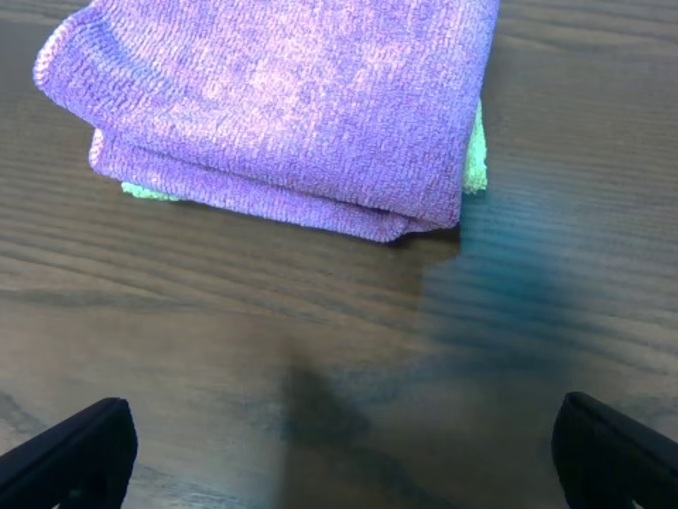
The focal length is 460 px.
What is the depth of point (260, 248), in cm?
21.4
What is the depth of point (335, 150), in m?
0.151
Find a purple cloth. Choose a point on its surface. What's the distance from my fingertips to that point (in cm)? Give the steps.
Where the fingertips would meet: pixel (330, 418), depth ≈ 9.5 cm
Purple cloth: pixel (280, 110), depth ≈ 15.6 cm
Forward = object depth − fingertip depth = 15.6 − 9.5 = 6.1 cm
Right of the fingertips ≈ -1.8 cm
Down from the fingertips ≈ -8.3 cm
Total distance = √(forward² + right² + down²) = √(6.1² + (-1.8)² + (-8.3)²) = 10.5 cm
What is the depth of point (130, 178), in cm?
18.1
